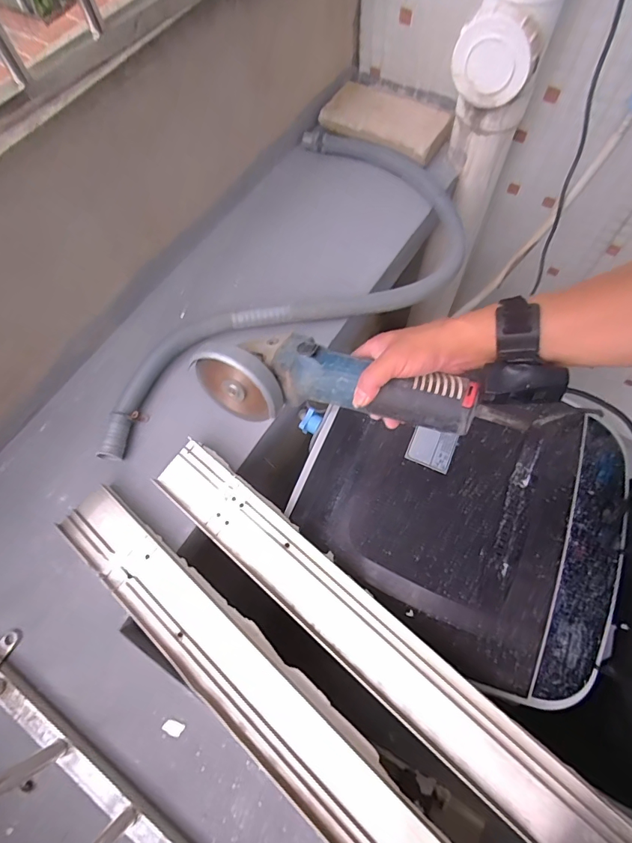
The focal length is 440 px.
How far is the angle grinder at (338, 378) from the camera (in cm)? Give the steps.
Endpoints: (194, 370), (479, 391)
Real size ≈ 29.6 cm
Apparent size = √((479 − 194)² + (391 − 370)²) = 286 px
Depth = focal length × real size ÷ apparent size = 440 × 29.6 ÷ 286 = 45.5 cm
